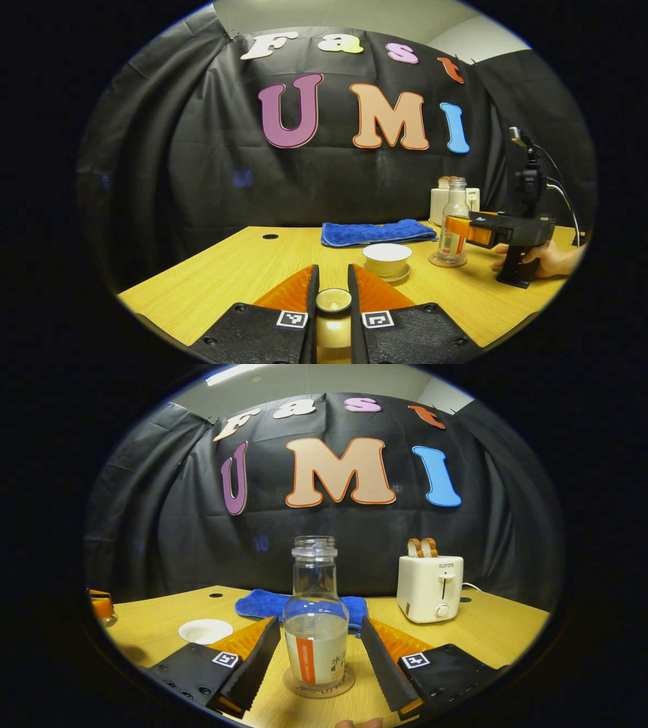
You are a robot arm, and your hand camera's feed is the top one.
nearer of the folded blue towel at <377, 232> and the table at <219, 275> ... the table
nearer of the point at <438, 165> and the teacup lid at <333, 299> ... the teacup lid at <333, 299>
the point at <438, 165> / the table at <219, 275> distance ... 83.2 cm
